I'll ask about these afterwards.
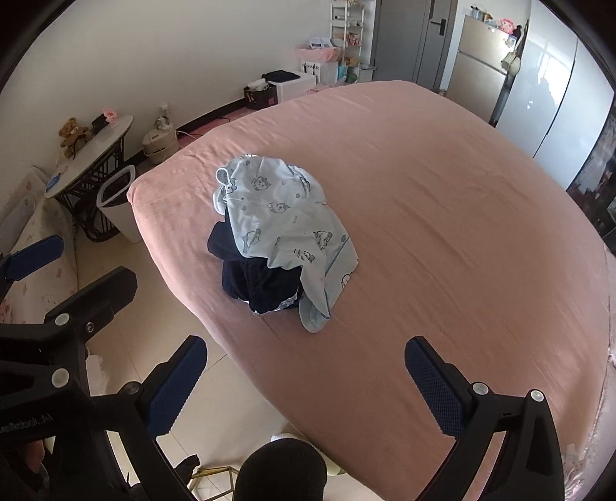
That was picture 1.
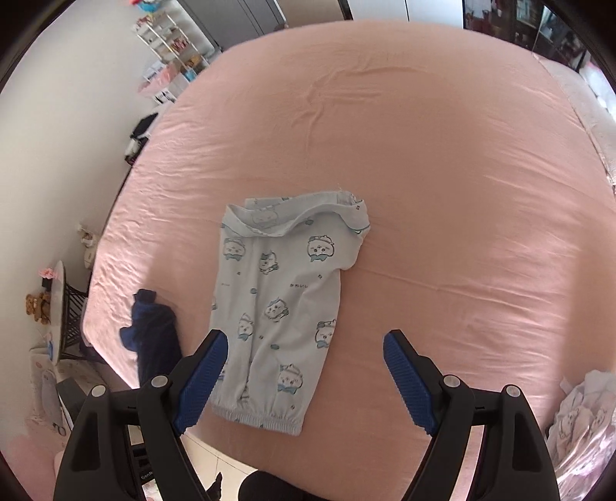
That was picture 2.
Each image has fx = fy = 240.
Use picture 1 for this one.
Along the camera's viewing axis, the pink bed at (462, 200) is 18.8 in out.
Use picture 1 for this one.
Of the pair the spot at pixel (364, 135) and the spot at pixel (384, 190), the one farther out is the spot at pixel (364, 135).
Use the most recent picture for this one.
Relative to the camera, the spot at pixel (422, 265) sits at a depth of 11.0 in.
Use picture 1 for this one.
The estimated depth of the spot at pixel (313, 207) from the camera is 16.1 in.
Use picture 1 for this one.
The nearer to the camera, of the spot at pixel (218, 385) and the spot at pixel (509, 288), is the spot at pixel (509, 288).
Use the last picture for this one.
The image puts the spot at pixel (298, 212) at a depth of 12.0 in.
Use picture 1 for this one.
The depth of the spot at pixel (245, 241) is 13.6 in.
